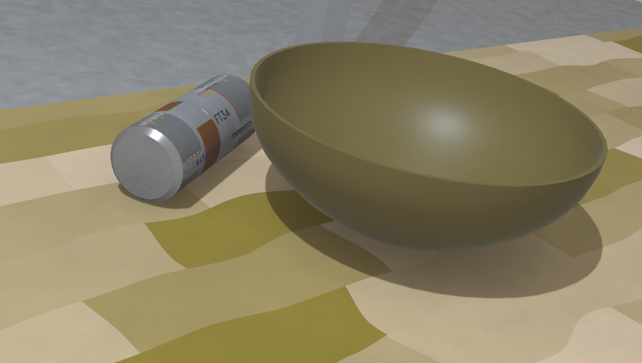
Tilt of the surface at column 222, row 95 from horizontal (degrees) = 21 deg
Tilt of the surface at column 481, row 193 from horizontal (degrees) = 86 deg
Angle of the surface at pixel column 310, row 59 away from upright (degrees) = 8 deg
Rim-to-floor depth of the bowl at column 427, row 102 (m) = 0.082 m
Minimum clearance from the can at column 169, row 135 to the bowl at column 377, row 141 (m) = 0.025 m
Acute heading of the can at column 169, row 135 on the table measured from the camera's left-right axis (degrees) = 70 deg
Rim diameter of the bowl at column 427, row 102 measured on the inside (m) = 0.231 m
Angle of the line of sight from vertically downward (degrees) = 64 deg
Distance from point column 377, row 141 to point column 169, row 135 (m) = 0.183 m
